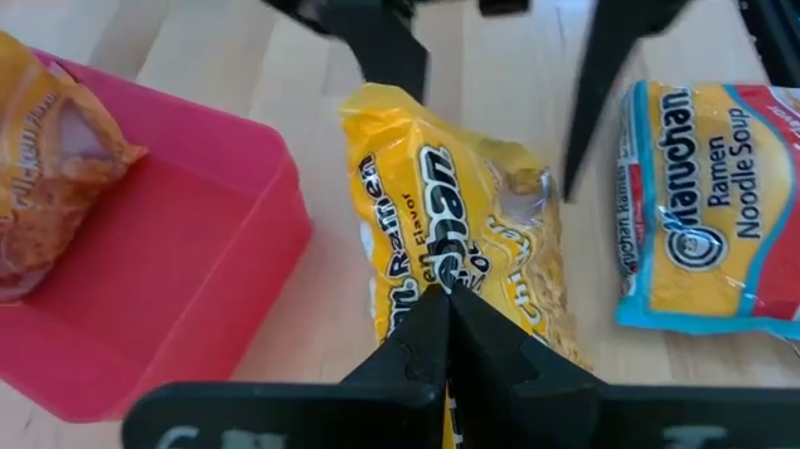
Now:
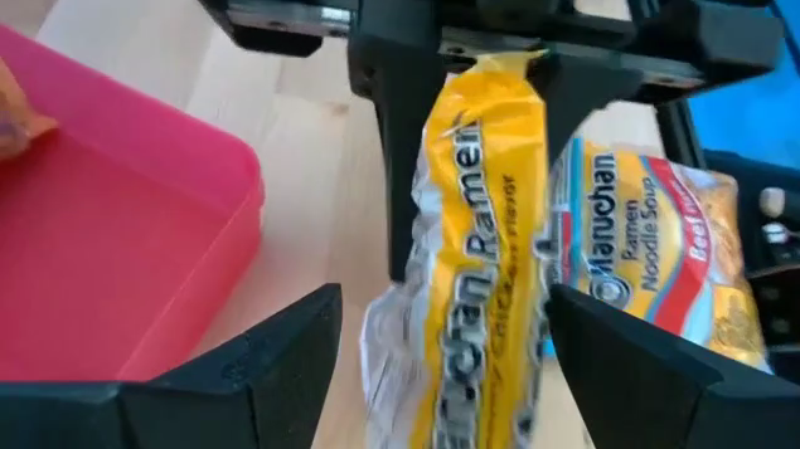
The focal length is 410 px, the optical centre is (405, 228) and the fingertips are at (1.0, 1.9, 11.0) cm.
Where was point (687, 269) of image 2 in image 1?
[799, 207]
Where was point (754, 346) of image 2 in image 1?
out of view
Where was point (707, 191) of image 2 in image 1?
out of view
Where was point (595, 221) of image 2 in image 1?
[671, 169]
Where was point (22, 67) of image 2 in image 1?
[120, 109]
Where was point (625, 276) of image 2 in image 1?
[714, 225]
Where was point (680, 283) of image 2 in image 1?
[793, 224]
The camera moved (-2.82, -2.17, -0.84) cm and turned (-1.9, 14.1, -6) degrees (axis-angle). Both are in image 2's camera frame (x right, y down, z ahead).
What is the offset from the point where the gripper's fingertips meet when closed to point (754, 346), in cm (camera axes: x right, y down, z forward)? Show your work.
In image 1: out of view, so can't triangulate
Depth ≈ 21.1 cm
Right of the camera ≈ 18.2 cm
Down from the camera ≈ 6.2 cm
Offset = (right, down, depth) − fingertips = (18.2, 6.2, 21.1) − (1.0, 1.9, 11.0) = (17.2, 4.3, 10.1) cm
If I closed now, would that point be between the fingertips? no
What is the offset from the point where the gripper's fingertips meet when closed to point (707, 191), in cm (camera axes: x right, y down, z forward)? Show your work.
In image 1: out of view, so can't triangulate
Depth ≈ 24.1 cm
Right of the camera ≈ 18.0 cm
Down from the camera ≈ -2.2 cm
Offset = (right, down, depth) − fingertips = (18.0, -2.2, 24.1) − (1.0, 1.9, 11.0) = (17.0, -4.1, 13.1) cm
If I closed now, would that point be between the fingertips? no
